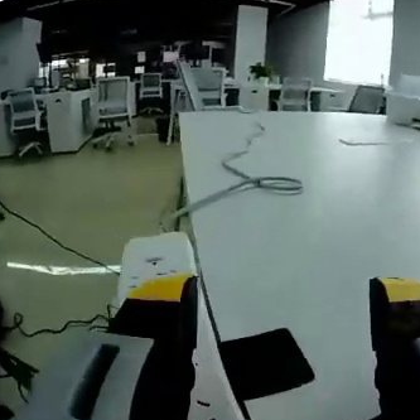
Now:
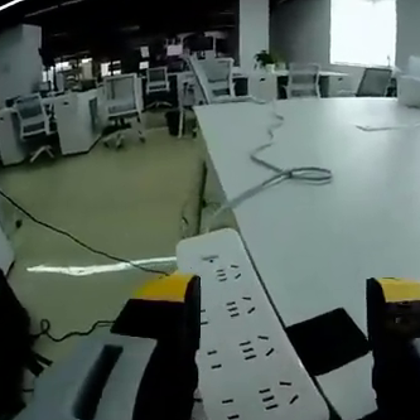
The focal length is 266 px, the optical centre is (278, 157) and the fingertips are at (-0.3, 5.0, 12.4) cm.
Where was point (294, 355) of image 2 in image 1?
[222, 373]
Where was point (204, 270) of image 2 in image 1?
[148, 272]
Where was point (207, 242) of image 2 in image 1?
[155, 244]
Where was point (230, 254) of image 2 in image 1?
[175, 258]
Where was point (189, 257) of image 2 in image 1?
[135, 258]
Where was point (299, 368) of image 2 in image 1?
[224, 389]
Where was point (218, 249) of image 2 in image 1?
[165, 251]
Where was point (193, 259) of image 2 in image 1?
[138, 260]
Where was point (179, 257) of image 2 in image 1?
[126, 258]
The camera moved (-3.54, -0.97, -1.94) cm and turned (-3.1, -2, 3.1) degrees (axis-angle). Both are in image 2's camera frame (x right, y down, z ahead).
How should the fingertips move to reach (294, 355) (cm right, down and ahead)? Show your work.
Match in image 1: (222, 373)
Lens distortion: too large to triangulate
Estimated depth ~ 14.6 cm
Right of the camera ~ 1.1 cm
Down from the camera ~ 13.7 cm
Offset = (right, down, depth) - fingertips = (1.1, 13.7, 14.6) - (-0.3, 5.0, 12.4) = (1.4, 8.7, 2.2) cm
Between the fingers? no
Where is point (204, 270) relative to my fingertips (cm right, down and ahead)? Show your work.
Match in image 1: (148, 272)
Lens distortion: too large to triangulate
Estimated depth ~ 22.9 cm
Right of the camera ~ -7.0 cm
Down from the camera ~ 10.7 cm
Offset = (right, down, depth) - fingertips = (-7.0, 10.7, 22.9) - (-0.3, 5.0, 12.4) = (-6.7, 5.7, 10.5) cm
Between the fingers? no
